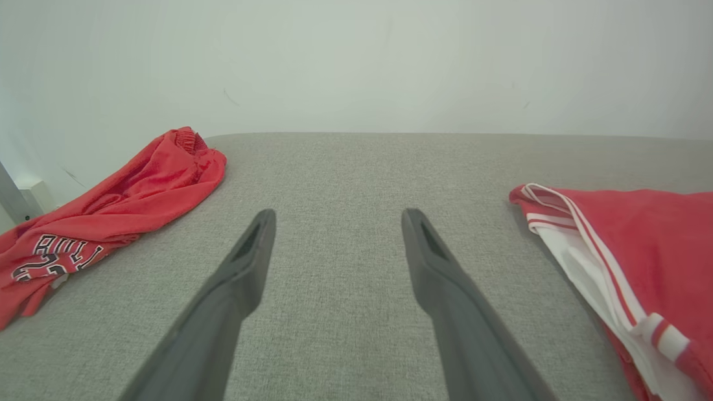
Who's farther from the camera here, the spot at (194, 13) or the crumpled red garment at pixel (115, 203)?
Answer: The spot at (194, 13)
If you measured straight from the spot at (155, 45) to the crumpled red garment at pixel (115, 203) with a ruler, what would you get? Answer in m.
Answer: About 0.446 meters
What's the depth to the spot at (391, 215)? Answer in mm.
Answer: About 288 millimeters
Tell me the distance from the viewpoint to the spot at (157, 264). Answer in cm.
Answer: About 24.9 centimeters
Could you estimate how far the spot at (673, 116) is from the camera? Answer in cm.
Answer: About 62.0 centimeters
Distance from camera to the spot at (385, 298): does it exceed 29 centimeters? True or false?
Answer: False
